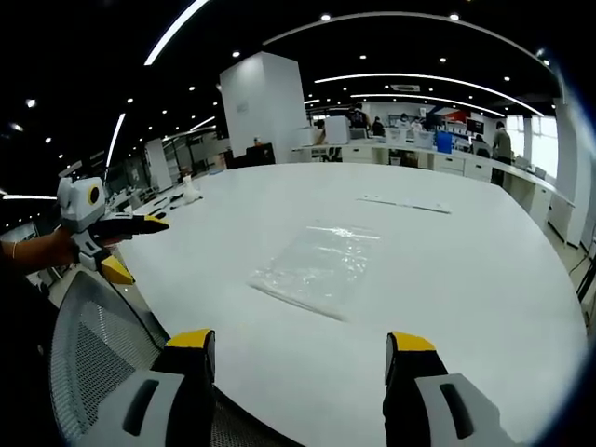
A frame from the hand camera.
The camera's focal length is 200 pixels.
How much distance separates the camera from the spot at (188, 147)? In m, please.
5.318 m.
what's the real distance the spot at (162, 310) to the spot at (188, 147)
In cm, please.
685.1 cm.
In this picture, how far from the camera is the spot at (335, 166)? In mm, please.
1098 mm.
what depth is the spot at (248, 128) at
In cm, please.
259.6 cm.
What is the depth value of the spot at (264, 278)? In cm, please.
32.9 cm.
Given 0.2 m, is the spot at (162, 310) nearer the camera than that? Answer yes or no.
No.
